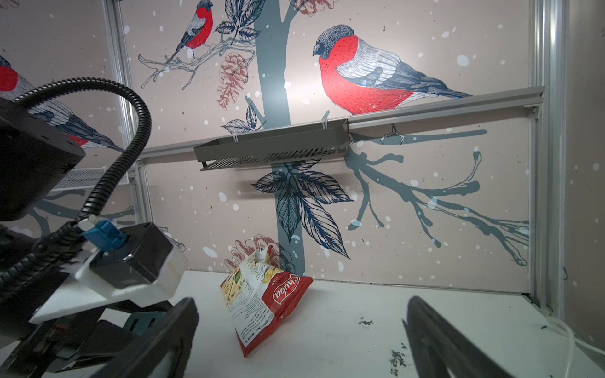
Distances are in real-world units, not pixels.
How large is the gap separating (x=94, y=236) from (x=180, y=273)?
57 millimetres

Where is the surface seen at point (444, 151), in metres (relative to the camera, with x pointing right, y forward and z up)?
(0.356, 0.530, 0.079)

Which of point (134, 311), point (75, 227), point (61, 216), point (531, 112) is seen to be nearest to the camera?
point (75, 227)

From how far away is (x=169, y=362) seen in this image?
0.079 m

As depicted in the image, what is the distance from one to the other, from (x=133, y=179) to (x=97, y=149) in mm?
140

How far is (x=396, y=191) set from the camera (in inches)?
22.73

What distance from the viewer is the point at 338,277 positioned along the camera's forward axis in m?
0.645

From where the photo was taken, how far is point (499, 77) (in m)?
0.477

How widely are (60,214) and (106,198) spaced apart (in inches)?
30.10

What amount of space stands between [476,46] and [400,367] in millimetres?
639

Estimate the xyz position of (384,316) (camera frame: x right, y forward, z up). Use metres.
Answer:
(0.177, 0.453, -0.261)

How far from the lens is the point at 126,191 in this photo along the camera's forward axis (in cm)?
79.3

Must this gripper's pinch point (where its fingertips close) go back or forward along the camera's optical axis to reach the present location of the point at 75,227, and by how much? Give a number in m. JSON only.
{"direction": "forward", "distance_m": 0.031}

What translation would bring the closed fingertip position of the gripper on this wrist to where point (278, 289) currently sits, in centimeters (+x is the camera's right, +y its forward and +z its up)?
(-4.8, 35.9, -15.8)

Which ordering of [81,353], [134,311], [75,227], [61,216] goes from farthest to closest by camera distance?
1. [61,216]
2. [134,311]
3. [81,353]
4. [75,227]

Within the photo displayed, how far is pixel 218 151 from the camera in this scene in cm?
54.0

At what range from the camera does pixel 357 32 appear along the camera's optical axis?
569 mm

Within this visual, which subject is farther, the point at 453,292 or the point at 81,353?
the point at 453,292

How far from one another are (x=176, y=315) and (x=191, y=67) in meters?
0.850

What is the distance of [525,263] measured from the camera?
499 millimetres

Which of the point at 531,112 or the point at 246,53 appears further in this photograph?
the point at 246,53

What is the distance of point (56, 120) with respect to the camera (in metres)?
0.632

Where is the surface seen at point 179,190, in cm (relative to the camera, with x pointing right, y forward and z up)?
(-46.3, 80.2, -1.9)

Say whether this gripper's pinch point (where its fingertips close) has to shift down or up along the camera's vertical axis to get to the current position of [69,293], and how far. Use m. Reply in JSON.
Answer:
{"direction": "down", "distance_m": 0.021}

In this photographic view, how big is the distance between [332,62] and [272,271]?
0.543 meters

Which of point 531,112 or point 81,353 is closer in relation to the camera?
point 81,353

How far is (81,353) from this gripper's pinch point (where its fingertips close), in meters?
0.177
